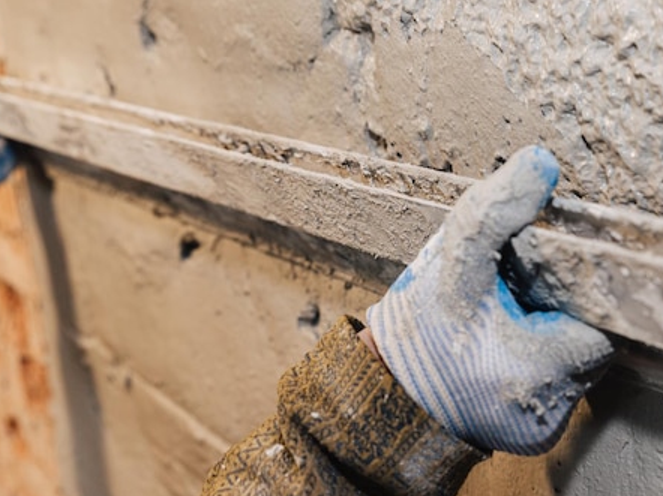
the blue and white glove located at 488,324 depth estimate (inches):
21.0
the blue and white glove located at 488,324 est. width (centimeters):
10.5
